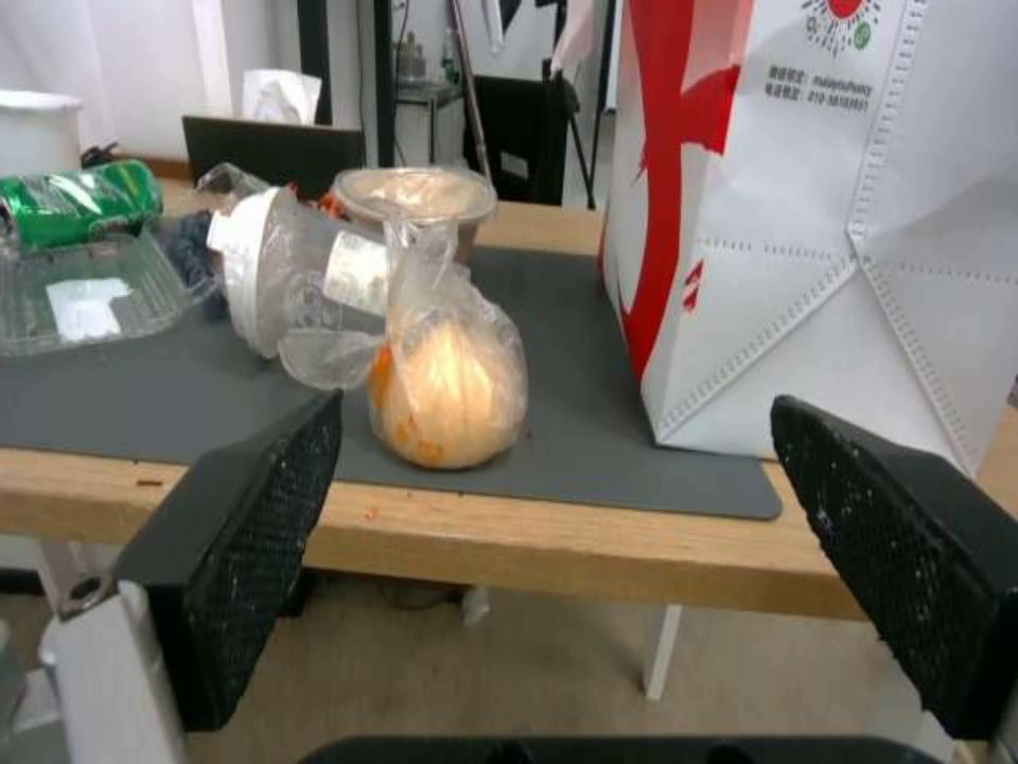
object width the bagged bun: 7.9 cm
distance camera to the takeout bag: 26.4 cm
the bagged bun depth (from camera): 27.3 cm
